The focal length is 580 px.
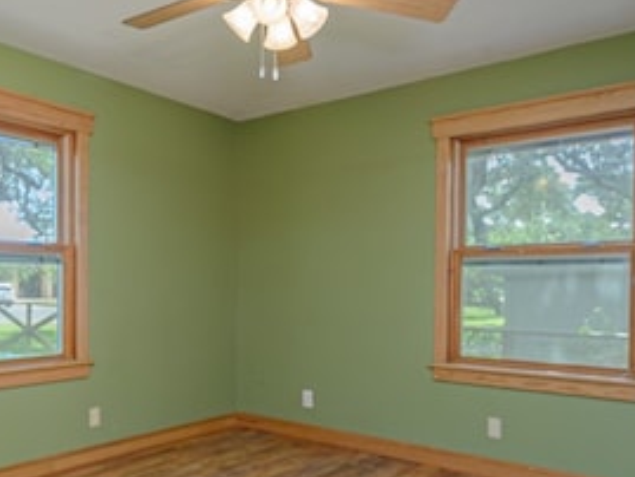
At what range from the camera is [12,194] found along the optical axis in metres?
3.38

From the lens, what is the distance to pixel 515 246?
385cm

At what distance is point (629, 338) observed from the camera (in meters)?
3.49

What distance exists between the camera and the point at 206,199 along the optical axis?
184 inches

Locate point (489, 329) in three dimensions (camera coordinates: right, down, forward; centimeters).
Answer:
(108, 61, 391)

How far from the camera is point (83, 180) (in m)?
3.72

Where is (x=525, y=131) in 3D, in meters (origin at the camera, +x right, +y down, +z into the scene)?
(1.23, -0.63, 3.87)

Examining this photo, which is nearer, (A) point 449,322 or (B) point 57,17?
(B) point 57,17

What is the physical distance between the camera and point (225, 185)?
4.87m

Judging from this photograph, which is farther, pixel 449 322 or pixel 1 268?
pixel 449 322

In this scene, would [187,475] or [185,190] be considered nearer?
[187,475]

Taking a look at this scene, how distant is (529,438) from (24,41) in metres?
3.78

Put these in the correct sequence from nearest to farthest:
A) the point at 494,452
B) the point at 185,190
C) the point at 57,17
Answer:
the point at 57,17, the point at 494,452, the point at 185,190

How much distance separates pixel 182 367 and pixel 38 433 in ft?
4.12

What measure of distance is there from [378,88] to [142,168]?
1.76 metres

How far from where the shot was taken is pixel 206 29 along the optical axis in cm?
325

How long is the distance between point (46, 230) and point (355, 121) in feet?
7.58

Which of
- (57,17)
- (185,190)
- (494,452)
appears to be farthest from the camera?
(185,190)

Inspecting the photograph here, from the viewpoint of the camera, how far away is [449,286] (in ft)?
13.1

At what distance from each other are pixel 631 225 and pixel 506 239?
0.67 m

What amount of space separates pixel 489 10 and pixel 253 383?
3.11 meters

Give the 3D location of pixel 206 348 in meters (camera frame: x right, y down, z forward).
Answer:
(-0.92, 0.90, 4.56)

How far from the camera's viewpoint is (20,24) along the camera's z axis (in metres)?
3.11
